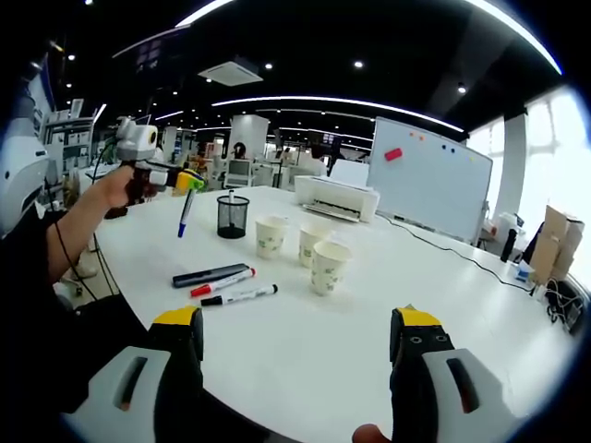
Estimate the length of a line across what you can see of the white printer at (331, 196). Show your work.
Actual size ≈ 41.9 cm
Edge pixels: (295, 187), (376, 208)
Size in pixels = √((376 - 295)² + (208 - 187)²) = 84 px
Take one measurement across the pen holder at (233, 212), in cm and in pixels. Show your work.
Actual size ≈ 7.7 cm
Edge pixels: (218, 217), (247, 217)
Size in pixels = 247 - 218 = 29 px
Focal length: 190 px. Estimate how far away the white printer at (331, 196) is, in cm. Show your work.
Depth = focal length × actual size / size in pixels = 190 × 41.9 / 84 = 94.8 cm
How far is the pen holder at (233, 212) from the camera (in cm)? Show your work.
Depth = focal length × actual size / size in pixels = 190 × 7.7 / 29 = 50.4 cm
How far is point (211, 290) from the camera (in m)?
0.285
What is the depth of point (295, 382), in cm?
16.5
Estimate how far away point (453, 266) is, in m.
0.542
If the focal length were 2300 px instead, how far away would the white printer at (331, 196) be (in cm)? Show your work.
Depth = focal length × actual size / size in pixels = 2300 × 41.9 / 84 = 1147.3 cm
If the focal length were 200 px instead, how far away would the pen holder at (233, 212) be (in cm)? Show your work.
Depth = focal length × actual size / size in pixels = 200 × 7.7 / 29 = 53.1 cm
